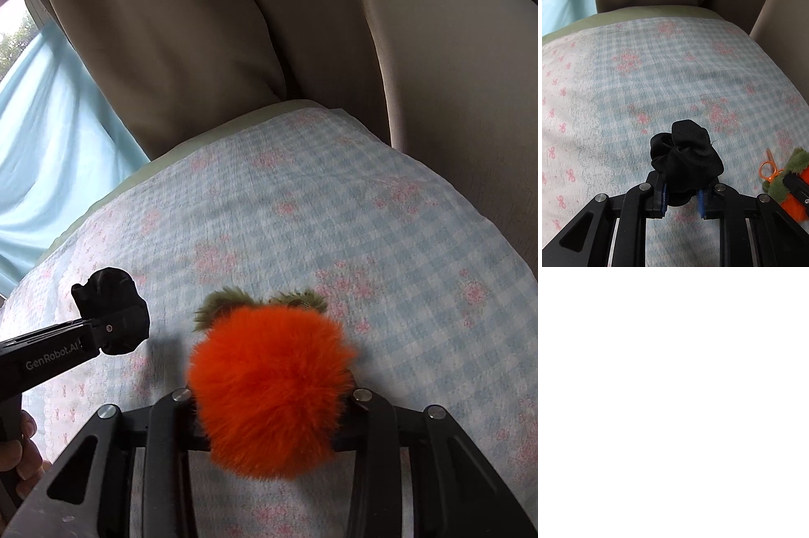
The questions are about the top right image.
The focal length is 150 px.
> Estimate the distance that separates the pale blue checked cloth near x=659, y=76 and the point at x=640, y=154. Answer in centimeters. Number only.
13.8
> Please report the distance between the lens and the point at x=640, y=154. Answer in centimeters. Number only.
18.4
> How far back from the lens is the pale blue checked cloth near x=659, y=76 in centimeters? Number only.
24.1
